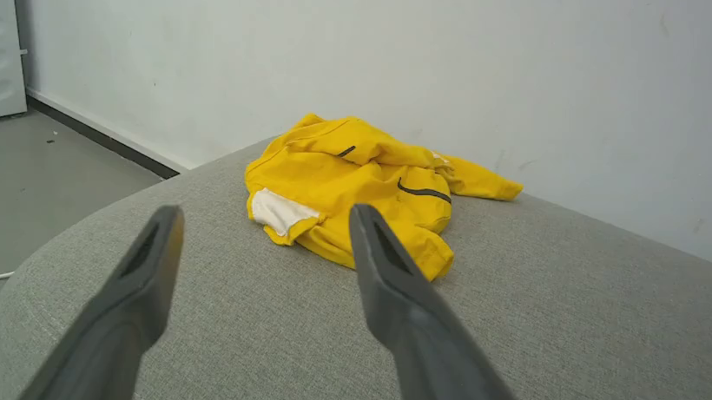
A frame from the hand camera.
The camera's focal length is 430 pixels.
**Question:** Work out how far point (699,164) is from the camera's viewpoint.
[1] 62.8cm
[2] 41.8cm
[3] 94.5cm
[4] 142.2cm
**Answer:** 1

**Question:** How far off is point (69,60) from whoever took this picture?
[1] 114.4cm
[2] 182.7cm
[3] 291.8cm
[4] 466.1cm
**Answer:** 1

**Question:** Does point (209,335) or point (221,69) sit farther from the camera?
[1] point (209,335)
[2] point (221,69)
**Answer:** 2

